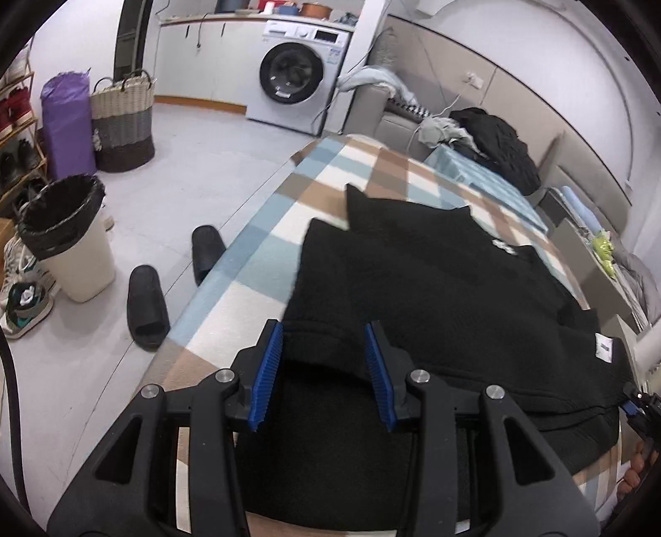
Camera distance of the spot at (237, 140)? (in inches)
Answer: 63.3in
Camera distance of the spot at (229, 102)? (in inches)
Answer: 75.0in
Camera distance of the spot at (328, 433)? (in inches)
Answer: 5.2in
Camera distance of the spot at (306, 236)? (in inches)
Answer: 9.7in
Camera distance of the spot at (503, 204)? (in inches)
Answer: 41.2in
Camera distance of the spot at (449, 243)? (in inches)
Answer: 12.8in
